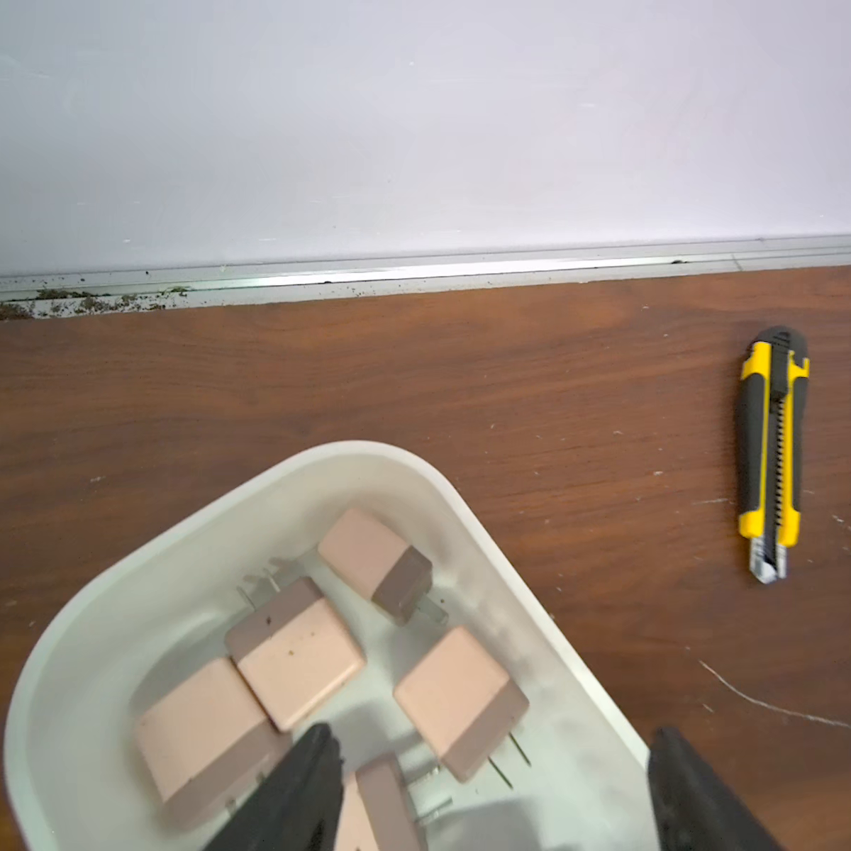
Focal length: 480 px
Q1. Ignore everything else; how wide is the yellow-black utility knife at x=771, y=403?
A1. 3.6 cm

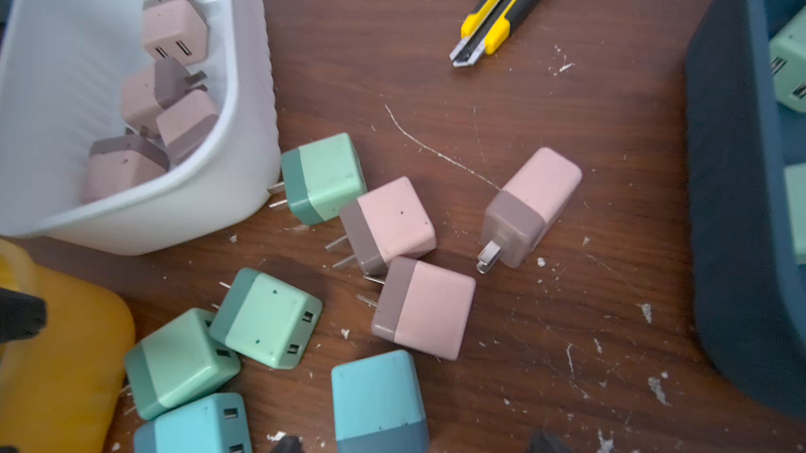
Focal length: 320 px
Q2. Ignore everything else; how wide is the pink plug at x=525, y=208?
A2. 3.1 cm

